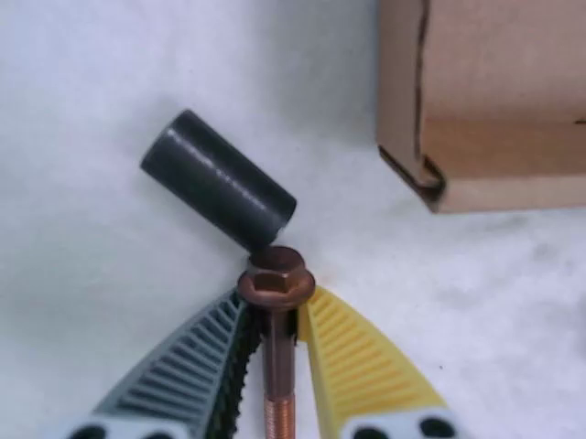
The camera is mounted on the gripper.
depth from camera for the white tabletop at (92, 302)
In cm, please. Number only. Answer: 14.9
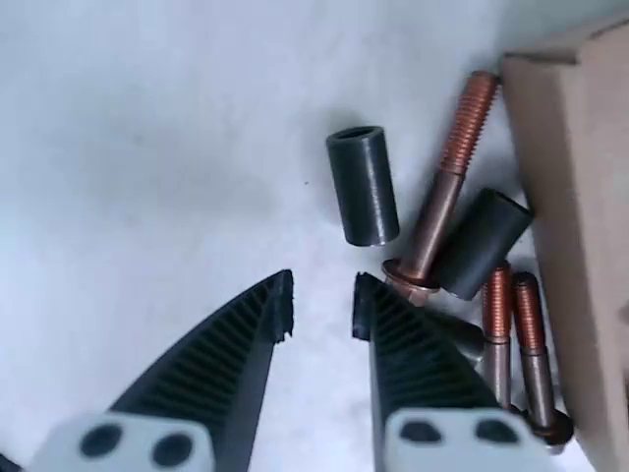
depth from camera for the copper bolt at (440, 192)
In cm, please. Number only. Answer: 14.4
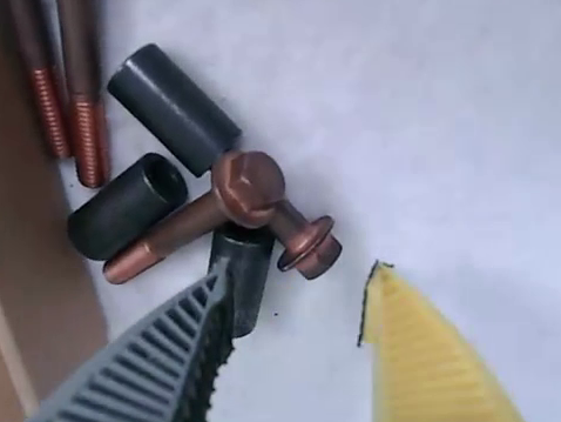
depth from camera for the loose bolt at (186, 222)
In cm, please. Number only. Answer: 15.4
